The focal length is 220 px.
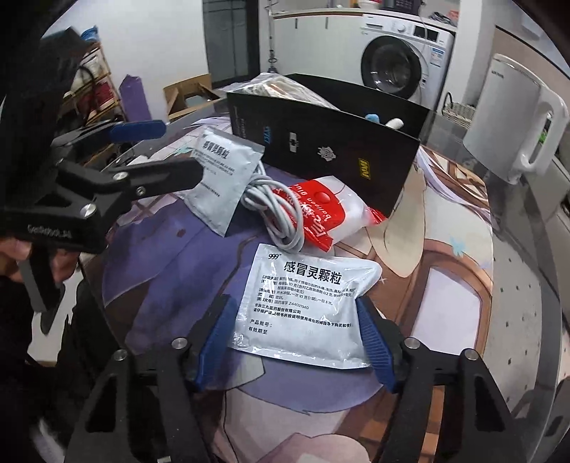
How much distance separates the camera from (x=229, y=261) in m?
0.143

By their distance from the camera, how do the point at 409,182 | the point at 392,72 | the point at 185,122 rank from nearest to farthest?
the point at 409,182, the point at 185,122, the point at 392,72

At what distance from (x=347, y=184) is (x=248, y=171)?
79 mm

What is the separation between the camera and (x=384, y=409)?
89 mm

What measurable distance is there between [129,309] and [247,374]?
0.318 feet

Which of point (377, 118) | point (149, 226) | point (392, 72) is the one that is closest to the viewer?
point (377, 118)

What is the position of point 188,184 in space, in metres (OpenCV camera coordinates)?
(-0.059, -0.035, 0.108)

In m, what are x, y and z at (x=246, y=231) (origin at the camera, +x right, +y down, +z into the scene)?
(-0.036, -0.012, 0.159)

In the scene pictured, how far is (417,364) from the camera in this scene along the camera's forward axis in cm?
6.1

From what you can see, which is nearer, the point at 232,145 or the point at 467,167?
the point at 232,145

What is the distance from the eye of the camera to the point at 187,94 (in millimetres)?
1006

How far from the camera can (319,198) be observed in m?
0.144

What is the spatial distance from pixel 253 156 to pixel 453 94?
1.327 m

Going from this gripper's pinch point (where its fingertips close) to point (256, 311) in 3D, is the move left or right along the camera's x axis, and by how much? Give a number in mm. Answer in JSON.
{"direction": "left", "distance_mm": 23}

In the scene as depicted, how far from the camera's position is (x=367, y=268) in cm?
13.2

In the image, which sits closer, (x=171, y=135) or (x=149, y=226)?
(x=149, y=226)

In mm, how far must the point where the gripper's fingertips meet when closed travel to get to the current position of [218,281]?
53

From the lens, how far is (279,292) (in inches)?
4.87

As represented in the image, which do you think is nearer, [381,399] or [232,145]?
[381,399]

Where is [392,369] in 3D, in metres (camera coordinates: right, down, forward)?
(0.035, 0.044, 0.064)

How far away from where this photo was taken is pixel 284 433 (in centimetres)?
8.3

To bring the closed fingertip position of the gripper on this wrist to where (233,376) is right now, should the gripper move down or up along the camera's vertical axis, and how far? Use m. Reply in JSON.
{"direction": "down", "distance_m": 0.034}

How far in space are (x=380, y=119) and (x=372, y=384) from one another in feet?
0.829

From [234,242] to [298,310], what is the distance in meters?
0.069

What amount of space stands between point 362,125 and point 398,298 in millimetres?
117

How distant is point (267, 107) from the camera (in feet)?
0.511

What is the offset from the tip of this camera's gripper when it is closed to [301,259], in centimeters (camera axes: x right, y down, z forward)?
(0.3, -2.9, 0.5)
